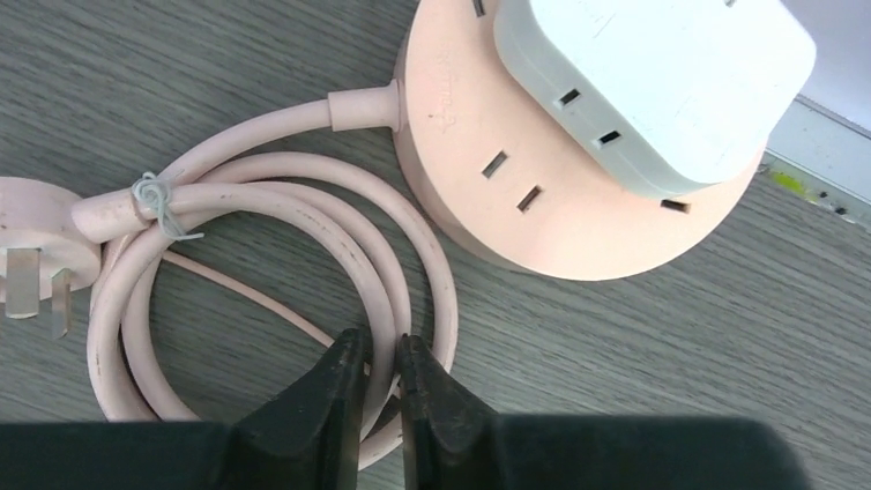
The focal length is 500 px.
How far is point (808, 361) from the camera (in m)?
0.170
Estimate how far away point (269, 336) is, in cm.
15.2
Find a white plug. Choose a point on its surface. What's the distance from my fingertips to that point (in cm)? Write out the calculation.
Where the fingertips would meet: pixel (379, 340), depth ≈ 14.9 cm
White plug: pixel (668, 80), depth ≈ 10.3 cm
Forward = object depth − fingertip depth = 10.3 − 14.9 = -4.6 cm
Right of the fingertips ≈ 6.1 cm
Down from the fingertips ≈ -5.9 cm
Total distance = √(forward² + right² + down²) = √((-4.6)² + 6.1² + (-5.9)²) = 9.7 cm
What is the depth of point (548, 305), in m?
0.160
